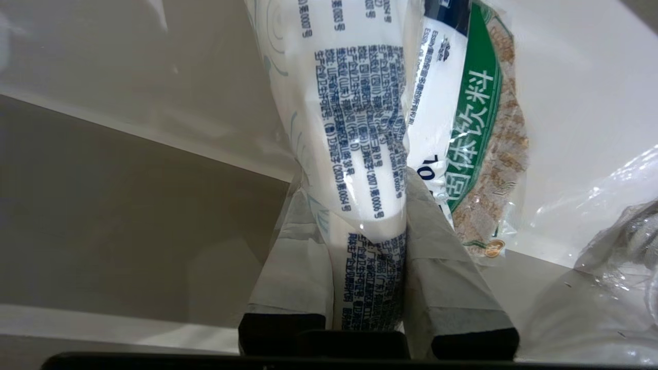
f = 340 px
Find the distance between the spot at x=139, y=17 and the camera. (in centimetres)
approximately 21.9 centimeters
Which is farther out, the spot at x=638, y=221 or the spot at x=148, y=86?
the spot at x=638, y=221
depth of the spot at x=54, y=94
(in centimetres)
approximately 23.8 centimeters
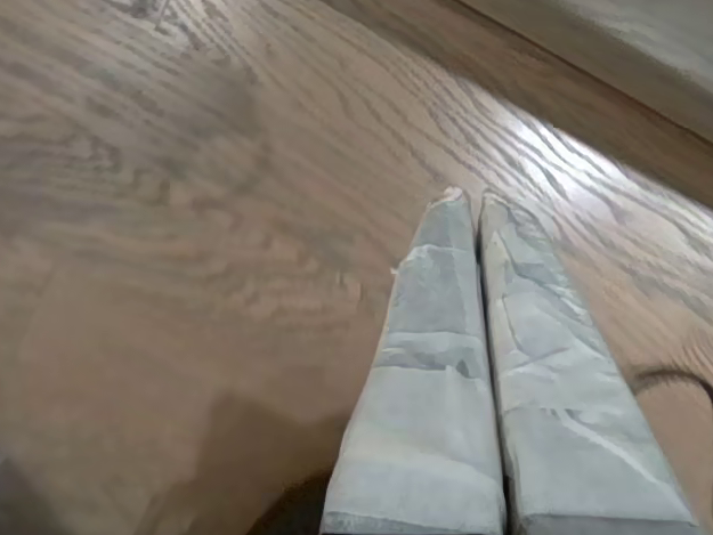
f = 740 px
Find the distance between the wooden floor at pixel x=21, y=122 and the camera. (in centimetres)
approximately 77.8 centimeters
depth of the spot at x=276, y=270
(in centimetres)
approximately 79.2 centimeters
